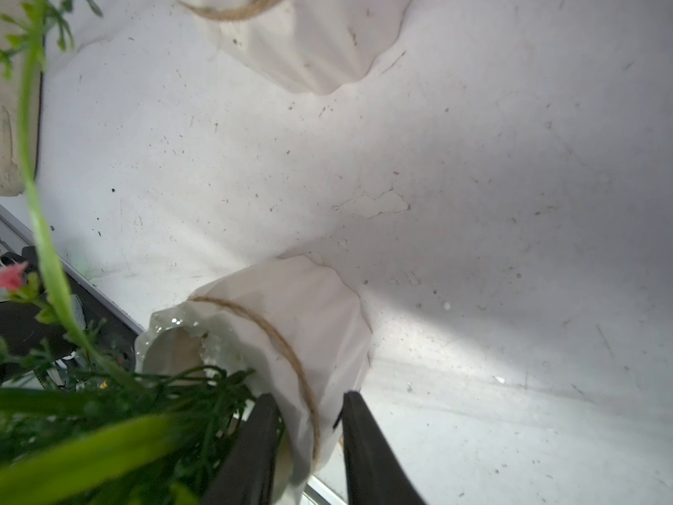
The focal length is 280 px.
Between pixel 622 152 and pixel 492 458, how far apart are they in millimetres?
137

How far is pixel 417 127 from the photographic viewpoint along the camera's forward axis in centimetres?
13.7

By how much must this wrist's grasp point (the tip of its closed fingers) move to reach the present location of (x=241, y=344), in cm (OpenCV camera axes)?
(-2.3, -2.0, -0.1)

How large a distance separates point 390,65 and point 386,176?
0.159 feet

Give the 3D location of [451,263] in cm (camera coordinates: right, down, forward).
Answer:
(5.4, 0.5, 14.3)

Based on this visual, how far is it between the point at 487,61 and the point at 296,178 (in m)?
0.101

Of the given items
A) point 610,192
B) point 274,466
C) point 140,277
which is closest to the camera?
point 274,466

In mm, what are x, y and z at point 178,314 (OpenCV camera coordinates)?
(-60, 22, 103)

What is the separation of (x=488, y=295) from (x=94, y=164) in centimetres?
30.7

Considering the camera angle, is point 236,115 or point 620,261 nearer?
point 620,261

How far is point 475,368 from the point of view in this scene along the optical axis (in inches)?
5.78

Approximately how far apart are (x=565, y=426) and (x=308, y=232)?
0.477 ft

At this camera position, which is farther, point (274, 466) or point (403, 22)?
point (403, 22)

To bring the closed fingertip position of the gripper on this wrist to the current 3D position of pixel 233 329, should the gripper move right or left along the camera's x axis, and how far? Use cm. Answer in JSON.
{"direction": "left", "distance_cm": 2.7}

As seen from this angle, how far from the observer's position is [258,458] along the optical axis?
0.220 ft

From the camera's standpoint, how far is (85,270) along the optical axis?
0.831 ft

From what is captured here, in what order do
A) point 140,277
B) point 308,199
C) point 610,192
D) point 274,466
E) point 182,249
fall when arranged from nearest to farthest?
point 274,466
point 610,192
point 308,199
point 182,249
point 140,277

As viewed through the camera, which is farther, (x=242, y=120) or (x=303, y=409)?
(x=242, y=120)

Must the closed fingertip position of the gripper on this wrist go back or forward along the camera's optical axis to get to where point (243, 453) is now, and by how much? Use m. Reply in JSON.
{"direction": "back", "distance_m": 0.029}

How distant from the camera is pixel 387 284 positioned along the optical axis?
15.5 cm

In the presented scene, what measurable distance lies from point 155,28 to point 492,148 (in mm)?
223

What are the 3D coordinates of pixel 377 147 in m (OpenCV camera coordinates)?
(0.020, -0.050, 0.145)

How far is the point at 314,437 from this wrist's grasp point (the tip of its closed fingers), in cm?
1.1

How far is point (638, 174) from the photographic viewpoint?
0.117m

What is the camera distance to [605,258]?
124mm

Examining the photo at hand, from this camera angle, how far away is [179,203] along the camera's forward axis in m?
0.196

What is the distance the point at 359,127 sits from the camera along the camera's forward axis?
0.479 ft
